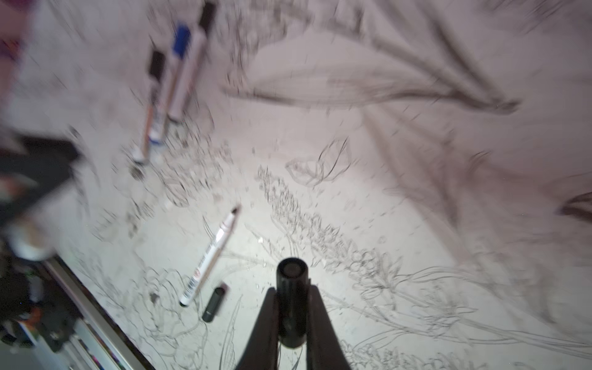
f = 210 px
Suppose a radar at the camera lens pinged once. Would the echo off the black pen cap seen at (290, 298) arrive before the echo off the loose black cap seen at (215, 304)?
Answer: Yes.
If the two objects were slid sideways until they lined up along the camera's line of sight, which would be blocked from view, the loose black cap seen at (215, 304) or the black pen cap seen at (290, 298)?
Answer: The loose black cap.
